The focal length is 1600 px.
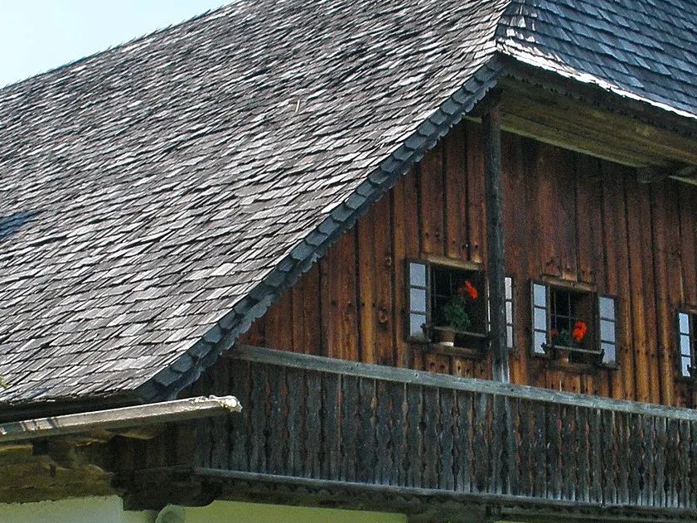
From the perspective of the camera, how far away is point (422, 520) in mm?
11816

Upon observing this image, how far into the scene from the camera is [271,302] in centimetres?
1001

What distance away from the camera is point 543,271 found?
43.4 ft

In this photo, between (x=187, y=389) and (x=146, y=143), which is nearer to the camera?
(x=187, y=389)

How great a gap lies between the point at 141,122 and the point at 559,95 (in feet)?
15.8

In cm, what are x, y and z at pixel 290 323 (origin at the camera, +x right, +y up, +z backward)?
(-41, -44, -1127)

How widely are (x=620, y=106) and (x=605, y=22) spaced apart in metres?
1.53

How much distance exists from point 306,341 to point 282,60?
4.37 meters

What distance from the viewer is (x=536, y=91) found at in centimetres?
1238

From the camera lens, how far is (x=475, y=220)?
41.9ft

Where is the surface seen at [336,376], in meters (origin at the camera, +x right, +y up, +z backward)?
(-0.09, -0.79, -10.94)

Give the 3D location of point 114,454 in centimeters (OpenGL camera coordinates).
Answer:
(-149, -123, -1014)

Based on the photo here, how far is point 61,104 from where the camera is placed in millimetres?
18361

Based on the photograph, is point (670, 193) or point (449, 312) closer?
point (449, 312)

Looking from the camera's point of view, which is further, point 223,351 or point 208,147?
point 208,147

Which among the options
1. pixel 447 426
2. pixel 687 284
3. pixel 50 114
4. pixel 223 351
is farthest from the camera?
pixel 50 114

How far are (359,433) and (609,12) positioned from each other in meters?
5.18

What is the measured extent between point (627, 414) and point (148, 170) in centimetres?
454

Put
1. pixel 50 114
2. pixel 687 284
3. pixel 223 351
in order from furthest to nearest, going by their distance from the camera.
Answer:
1. pixel 50 114
2. pixel 687 284
3. pixel 223 351

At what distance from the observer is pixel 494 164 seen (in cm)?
1242

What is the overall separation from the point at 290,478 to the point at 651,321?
4.87m

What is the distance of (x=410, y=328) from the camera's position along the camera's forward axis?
12068 mm

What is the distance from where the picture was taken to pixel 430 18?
44.4 ft
